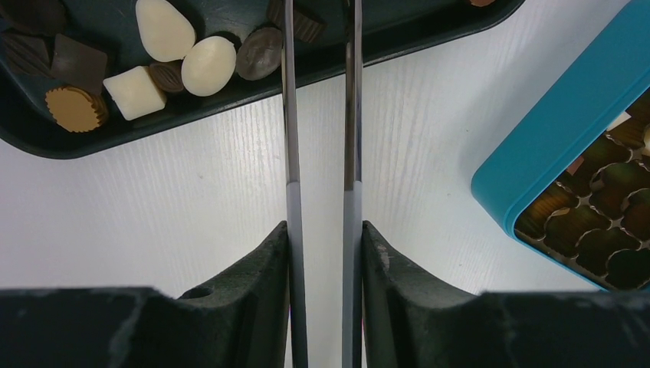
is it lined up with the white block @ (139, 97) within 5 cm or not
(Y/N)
N

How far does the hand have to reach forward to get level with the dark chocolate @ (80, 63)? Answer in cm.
~9.7 cm

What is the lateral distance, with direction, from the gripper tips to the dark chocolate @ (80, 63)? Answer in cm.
Left: 14.3 cm

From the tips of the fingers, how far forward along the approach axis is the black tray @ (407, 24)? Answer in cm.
~13.2 cm

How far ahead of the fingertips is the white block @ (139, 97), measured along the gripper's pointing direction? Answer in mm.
~91 mm

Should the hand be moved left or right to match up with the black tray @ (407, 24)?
Right

